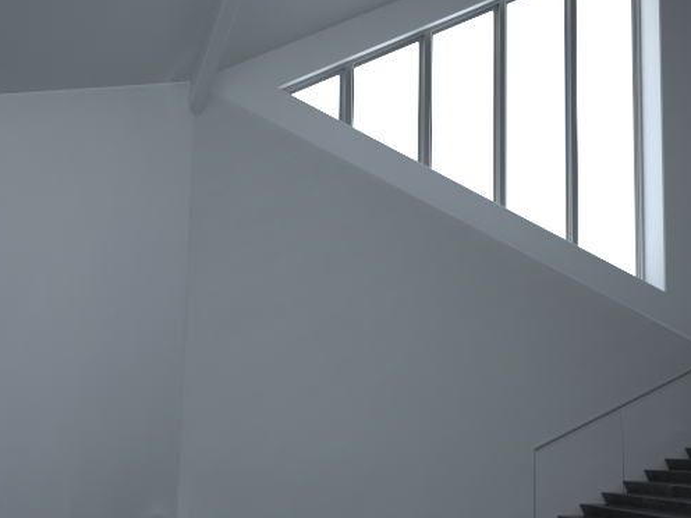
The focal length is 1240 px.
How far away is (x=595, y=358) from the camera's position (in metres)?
18.5

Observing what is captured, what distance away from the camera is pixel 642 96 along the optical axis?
2004 cm

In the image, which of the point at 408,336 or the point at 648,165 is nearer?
the point at 408,336

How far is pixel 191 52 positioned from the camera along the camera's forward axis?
15858 mm

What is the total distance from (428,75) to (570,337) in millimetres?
4424

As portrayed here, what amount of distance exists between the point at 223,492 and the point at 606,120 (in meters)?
8.71

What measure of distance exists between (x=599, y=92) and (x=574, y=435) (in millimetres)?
5557

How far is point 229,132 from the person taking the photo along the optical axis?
54.6 ft

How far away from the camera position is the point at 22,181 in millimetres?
13150

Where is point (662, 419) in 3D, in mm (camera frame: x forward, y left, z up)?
(18804, -4760, -2420)

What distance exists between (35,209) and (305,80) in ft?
18.4

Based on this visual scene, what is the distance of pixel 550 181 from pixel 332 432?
5554 millimetres

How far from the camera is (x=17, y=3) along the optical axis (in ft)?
40.0

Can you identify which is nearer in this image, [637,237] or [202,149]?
[202,149]

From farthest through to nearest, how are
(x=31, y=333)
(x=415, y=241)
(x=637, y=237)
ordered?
1. (x=637, y=237)
2. (x=415, y=241)
3. (x=31, y=333)

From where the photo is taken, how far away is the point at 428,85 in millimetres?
18544

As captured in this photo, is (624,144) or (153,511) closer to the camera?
(153,511)

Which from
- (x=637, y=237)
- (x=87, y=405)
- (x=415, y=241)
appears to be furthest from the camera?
(x=637, y=237)

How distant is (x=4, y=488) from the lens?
12.7 m

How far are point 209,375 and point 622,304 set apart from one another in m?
6.58

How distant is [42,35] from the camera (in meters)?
12.9

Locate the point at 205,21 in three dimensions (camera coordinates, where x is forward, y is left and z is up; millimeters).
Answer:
(15552, 1772, 3005)

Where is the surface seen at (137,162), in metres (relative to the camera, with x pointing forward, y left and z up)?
(15.18, 2.58, 1.20)
